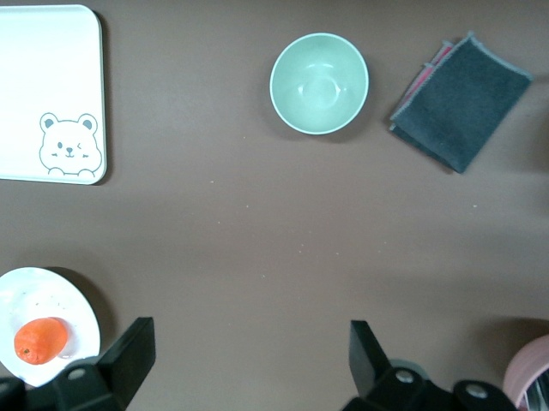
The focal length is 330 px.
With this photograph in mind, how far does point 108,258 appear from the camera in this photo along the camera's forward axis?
21.88 inches

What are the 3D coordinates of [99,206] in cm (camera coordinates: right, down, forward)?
(-29.1, 0.0, 54.3)

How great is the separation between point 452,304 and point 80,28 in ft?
2.248

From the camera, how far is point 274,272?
0.508 m

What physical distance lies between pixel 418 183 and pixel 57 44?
1.897 feet

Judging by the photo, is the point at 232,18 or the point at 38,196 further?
the point at 38,196

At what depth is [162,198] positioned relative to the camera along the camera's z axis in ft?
1.707

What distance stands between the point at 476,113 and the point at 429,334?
0.314 metres

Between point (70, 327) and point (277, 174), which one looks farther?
point (70, 327)

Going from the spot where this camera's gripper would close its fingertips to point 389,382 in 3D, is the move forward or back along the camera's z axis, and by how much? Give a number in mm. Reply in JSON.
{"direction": "back", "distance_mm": 62}

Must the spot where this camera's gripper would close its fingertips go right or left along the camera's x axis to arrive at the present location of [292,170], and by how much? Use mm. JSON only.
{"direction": "right", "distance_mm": 33}

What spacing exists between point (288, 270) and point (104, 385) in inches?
16.02

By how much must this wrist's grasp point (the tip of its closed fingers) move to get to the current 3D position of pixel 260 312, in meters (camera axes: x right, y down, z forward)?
(-0.015, 0.106, 0.359)

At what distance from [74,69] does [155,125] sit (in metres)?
0.158

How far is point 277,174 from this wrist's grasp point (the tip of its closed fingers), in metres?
0.337

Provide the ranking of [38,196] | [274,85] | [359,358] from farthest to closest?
[38,196], [274,85], [359,358]

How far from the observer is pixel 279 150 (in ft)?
1.566

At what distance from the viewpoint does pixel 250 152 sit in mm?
485

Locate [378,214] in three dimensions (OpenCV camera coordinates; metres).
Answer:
(0.144, 0.011, 0.467)

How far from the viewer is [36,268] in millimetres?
548

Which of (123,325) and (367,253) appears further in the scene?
(123,325)

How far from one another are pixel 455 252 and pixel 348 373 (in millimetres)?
246

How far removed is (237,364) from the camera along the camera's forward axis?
1.787 ft

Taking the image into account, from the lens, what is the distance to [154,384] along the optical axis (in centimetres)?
58.0

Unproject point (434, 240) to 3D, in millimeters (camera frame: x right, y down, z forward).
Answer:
(220, 46, 460)

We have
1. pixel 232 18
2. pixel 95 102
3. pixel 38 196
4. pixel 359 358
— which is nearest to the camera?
pixel 359 358

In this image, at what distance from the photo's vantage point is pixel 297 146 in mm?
472
